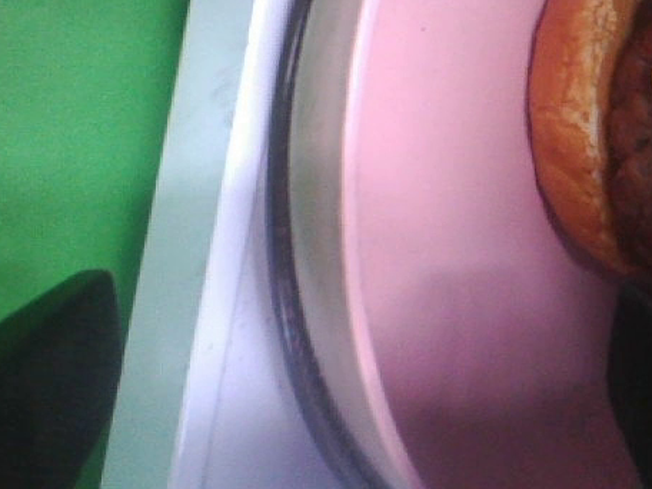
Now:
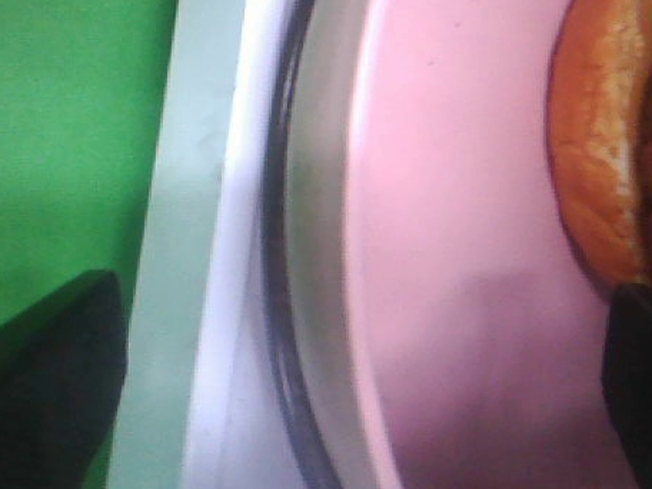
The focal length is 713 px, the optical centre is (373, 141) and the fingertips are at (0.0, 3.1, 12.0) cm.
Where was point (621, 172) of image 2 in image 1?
[591, 135]
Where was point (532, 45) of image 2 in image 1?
[517, 18]
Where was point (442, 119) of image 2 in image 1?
[430, 81]
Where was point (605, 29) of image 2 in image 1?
[583, 4]
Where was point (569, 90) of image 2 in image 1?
[549, 60]
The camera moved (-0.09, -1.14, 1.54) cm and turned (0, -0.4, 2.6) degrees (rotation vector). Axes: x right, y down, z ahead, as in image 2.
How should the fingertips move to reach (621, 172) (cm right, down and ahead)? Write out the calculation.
In image 1: (591, 135)
Lens distortion: small
Without the rotation = (591, 135) rotated by (0, 0.4, -2.6) degrees = (596, 125)
Shift in y = 125 - 172 = -47 px
Pixels from centre = 125 - 141 = -16 px
Depth = (focal length × move down - pixels from centre × move ahead) / shift = (713 × (-1.14) - (-16) × 1.54) / (-47) = (-812.82 - (-24.64)) / (-47) = -788.18 / (-47) = 16.8 cm
Right of the camera = (x - centre x) × depth / focal length = (621 - 373) × 16.8 / 713 = 5.8 cm
Down from the camera = (y - centre y) × depth / focal length = (172 - 141) × 16.8 / 713 = 0.7 cm
From the fingertips = (right, down, depth) - fingertips = (5.8, 0.7, 16.8) - (0.0, 3.1, 12.0) = (5.8, -2.4, 4.8) cm
Between the fingers? no
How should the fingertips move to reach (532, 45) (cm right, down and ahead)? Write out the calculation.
In image 1: (517, 18)
Lens distortion: small
Without the rotation = (517, 18) rotated by (0, 0.4, -2.6) degrees = (516, 11)
Shift in y = 11 - 45 = -34 px
Pixels from centre = 11 - 141 = -130 px
Depth = (focal length × move down - pixels from centre × move ahead) / shift = (713 × (-1.14) - (-130) × 1.54) / (-34) = (-812.82 - (-200.2)) / (-34) = -612.62 / (-34) = 18.0 cm
Right of the camera = (x - centre x) × depth / focal length = (532 - 373) × 18.0 / 713 = 4.0 cm
Down from the camera = (y - centre y) × depth / focal length = (45 - 141) × 18.0 / 713 = -2.4 cm
From the fingertips = (right, down, depth) - fingertips = (4.0, -2.4, 18.0) - (0.0, 3.1, 12.0) = (4.0, -5.5, 6.0) cm
Between the fingers? no
